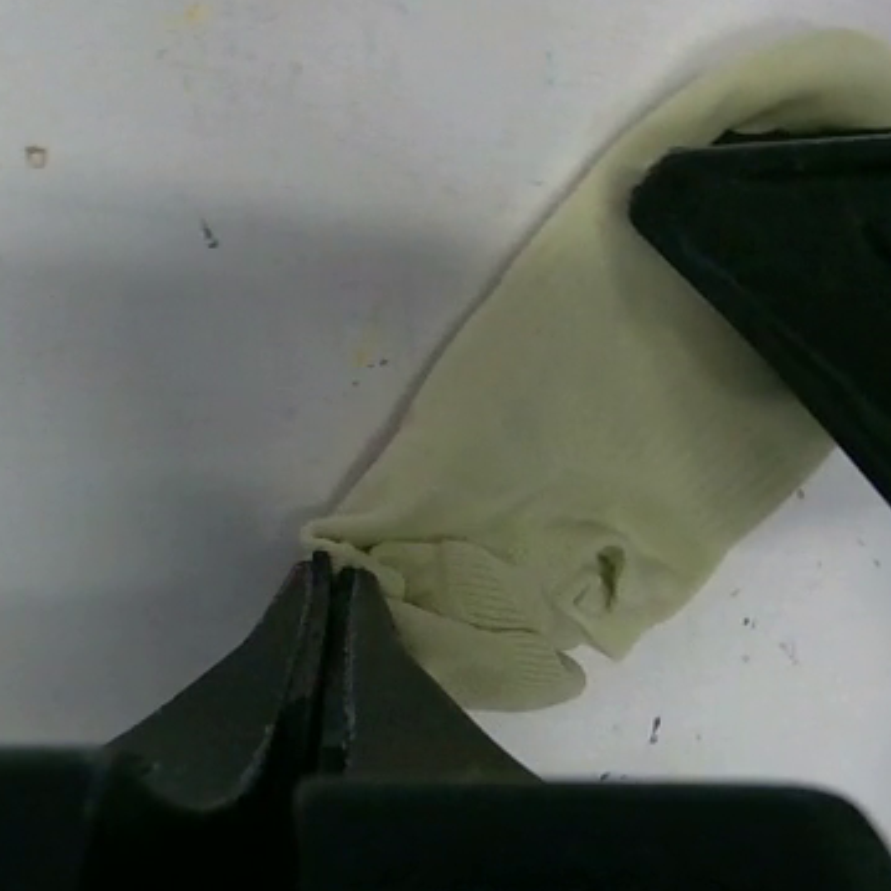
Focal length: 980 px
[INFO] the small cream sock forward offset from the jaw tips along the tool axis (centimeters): 3.7
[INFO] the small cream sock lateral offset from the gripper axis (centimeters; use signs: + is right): +4.5
